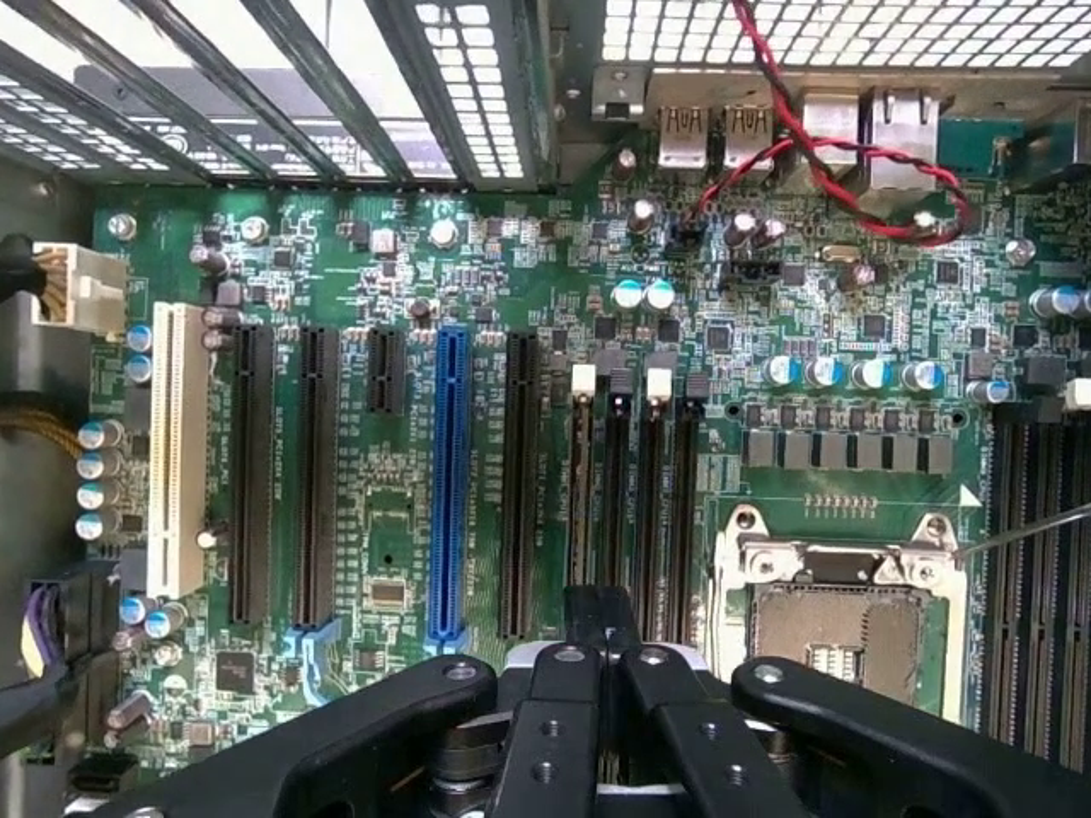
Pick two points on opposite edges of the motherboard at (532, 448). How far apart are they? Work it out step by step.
Physical size: about 27.1 cm
Endpoints: (88, 476), (991, 421)
Apparent size = sqrt((991 - 88)^2 + (476 - 421)^2) = 905 px
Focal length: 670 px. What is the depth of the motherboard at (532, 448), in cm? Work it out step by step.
Distance from the camera = focal length * physical size / apparent size = 670 * 27.1 / 905 = 20.1 cm
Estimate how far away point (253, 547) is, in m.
0.203
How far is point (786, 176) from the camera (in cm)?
18.5
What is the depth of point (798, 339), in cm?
20.0
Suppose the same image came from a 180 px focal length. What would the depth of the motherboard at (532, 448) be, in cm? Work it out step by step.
Distance from the camera = focal length * physical size / apparent size = 180 * 27.1 / 905 = 5.4 cm
